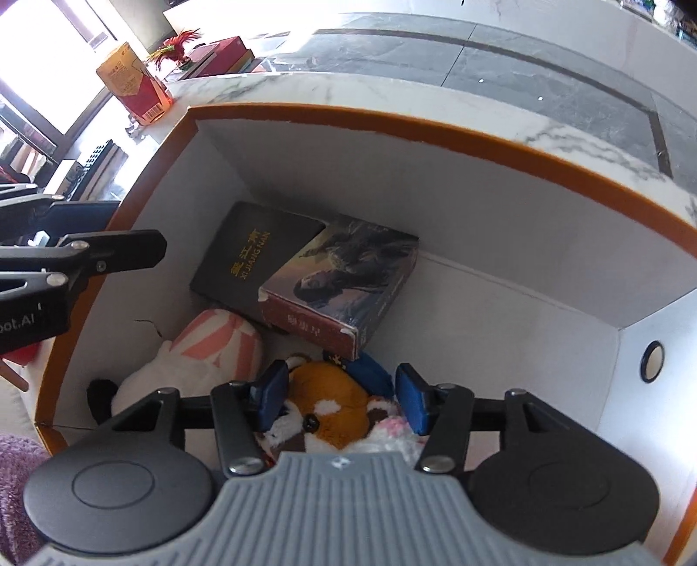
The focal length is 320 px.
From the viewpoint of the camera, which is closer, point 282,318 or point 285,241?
point 282,318

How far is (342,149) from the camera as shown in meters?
0.14

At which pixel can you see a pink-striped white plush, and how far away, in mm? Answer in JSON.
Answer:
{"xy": [209, 348], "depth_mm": 163}

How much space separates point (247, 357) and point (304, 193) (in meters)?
0.10

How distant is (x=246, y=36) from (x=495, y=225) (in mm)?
1917

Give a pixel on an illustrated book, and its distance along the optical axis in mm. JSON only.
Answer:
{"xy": [344, 279], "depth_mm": 167}

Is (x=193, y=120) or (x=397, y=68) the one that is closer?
(x=193, y=120)

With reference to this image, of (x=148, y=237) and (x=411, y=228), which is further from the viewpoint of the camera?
(x=411, y=228)

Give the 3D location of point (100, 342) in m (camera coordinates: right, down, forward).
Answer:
(-0.142, 0.029, 0.150)

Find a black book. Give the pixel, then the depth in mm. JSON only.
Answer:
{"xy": [248, 261], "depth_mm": 202}

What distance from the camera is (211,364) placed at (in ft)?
0.52

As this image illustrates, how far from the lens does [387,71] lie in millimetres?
902

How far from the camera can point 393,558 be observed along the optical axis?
0.04m

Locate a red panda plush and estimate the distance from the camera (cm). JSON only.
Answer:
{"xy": [331, 400], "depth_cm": 13.8}

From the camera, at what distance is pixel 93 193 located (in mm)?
369

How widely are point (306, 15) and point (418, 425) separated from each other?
1.89 m

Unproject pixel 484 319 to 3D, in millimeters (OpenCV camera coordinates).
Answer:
(86, 16, 186)

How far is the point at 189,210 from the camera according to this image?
18.4cm

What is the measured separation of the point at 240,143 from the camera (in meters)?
0.16

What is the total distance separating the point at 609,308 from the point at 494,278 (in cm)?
7.7

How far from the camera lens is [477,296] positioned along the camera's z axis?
191 millimetres
